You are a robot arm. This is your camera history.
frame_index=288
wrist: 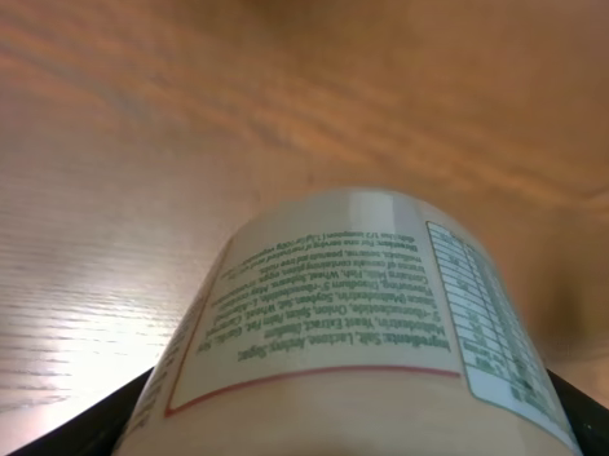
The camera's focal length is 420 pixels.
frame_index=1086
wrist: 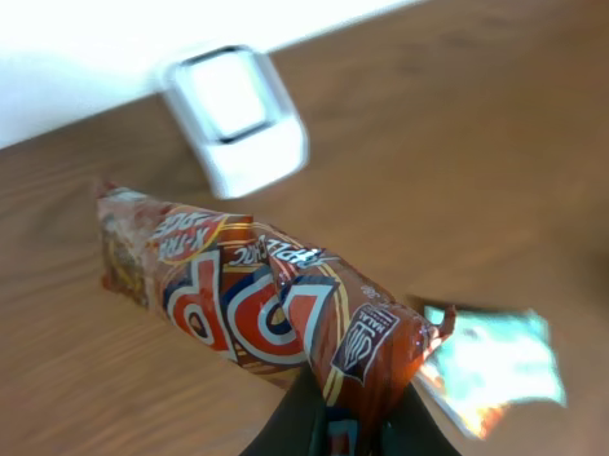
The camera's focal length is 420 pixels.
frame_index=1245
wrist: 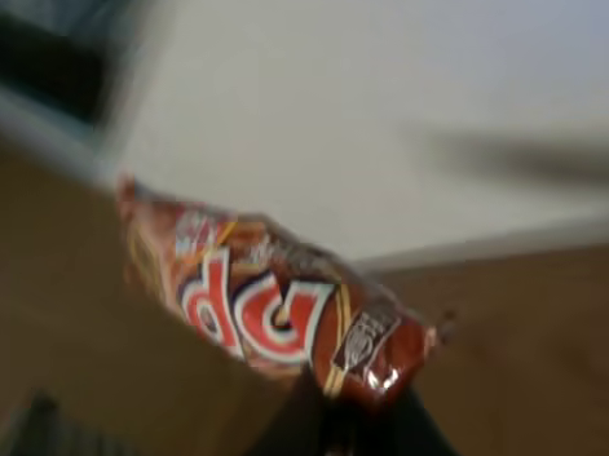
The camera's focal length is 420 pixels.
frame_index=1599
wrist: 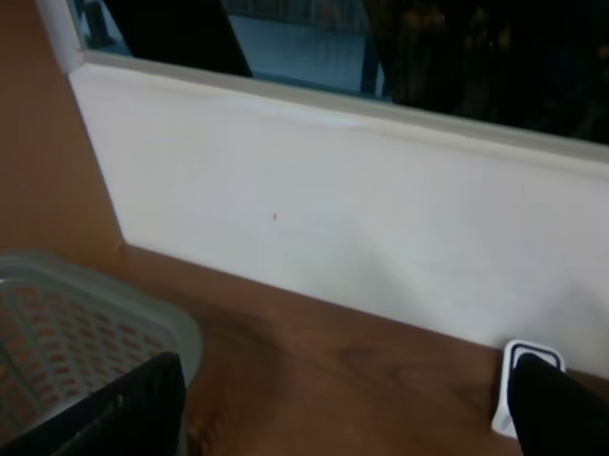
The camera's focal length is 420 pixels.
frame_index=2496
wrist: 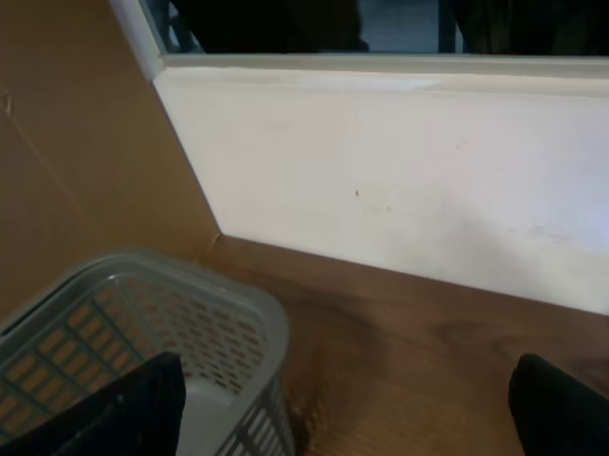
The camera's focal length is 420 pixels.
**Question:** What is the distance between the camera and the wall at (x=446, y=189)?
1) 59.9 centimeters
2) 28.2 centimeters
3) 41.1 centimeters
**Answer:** 1) 59.9 centimeters

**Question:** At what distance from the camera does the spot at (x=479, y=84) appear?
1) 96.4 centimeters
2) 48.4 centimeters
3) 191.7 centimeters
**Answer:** 2) 48.4 centimeters

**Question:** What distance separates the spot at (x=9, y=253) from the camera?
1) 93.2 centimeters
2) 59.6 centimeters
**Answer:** 2) 59.6 centimeters

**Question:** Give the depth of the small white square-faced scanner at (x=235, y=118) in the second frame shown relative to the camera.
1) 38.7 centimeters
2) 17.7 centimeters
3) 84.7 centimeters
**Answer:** 1) 38.7 centimeters

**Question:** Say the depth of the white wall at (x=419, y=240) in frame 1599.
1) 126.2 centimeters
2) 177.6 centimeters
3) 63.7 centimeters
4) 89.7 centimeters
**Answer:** 3) 63.7 centimeters

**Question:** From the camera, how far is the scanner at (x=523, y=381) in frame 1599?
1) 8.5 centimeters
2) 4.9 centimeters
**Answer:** 1) 8.5 centimeters

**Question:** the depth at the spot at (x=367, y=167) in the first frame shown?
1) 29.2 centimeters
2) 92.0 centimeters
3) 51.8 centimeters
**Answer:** 1) 29.2 centimeters

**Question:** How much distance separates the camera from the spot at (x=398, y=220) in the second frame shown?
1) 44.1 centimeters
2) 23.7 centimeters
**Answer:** 1) 44.1 centimeters

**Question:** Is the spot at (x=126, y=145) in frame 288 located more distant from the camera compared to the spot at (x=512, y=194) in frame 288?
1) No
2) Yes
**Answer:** 1) No

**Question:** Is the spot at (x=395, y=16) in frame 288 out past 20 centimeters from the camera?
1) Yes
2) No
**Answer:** 1) Yes

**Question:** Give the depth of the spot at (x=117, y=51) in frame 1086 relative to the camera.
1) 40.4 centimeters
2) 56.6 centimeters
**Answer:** 1) 40.4 centimeters

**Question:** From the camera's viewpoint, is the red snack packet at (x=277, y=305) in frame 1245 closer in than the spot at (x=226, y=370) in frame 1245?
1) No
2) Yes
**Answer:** 2) Yes

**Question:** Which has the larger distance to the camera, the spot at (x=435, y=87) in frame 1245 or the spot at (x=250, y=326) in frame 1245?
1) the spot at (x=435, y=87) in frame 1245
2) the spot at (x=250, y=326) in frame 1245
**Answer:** 1) the spot at (x=435, y=87) in frame 1245

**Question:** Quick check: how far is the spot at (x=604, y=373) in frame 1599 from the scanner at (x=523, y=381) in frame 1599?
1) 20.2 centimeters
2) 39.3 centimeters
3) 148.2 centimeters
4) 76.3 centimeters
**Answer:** 4) 76.3 centimeters

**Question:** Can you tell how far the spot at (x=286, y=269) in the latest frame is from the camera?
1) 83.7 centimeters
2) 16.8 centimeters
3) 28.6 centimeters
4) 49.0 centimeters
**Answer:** 1) 83.7 centimeters

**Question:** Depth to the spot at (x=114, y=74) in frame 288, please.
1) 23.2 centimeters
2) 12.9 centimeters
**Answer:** 1) 23.2 centimeters

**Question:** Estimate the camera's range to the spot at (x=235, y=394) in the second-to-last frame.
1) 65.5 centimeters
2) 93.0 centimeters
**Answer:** 1) 65.5 centimeters

